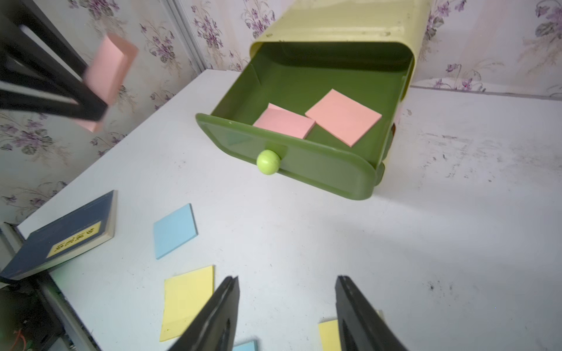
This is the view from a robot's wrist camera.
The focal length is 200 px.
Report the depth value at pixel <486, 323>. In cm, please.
around 22.5 centimetres
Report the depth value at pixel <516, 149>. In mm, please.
around 343 millimetres
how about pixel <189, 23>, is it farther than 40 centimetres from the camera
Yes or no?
yes
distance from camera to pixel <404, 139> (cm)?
around 40.1 centimetres
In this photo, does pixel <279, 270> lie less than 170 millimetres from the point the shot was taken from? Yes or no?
no
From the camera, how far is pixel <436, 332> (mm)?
around 228 millimetres
